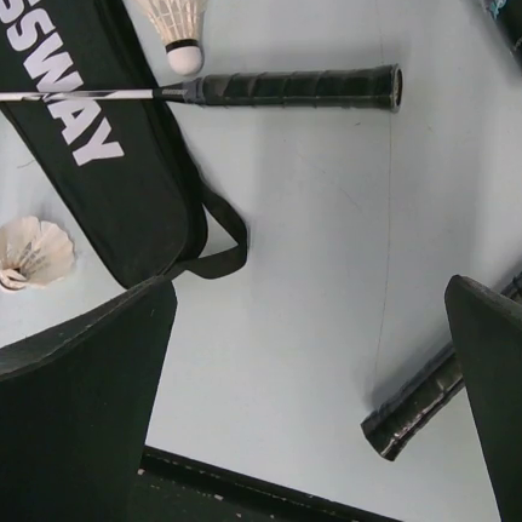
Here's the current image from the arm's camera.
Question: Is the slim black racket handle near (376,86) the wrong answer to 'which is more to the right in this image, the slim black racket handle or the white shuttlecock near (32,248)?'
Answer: No

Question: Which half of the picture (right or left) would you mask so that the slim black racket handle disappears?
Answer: Right

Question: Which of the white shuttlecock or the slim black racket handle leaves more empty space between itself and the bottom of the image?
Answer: The slim black racket handle

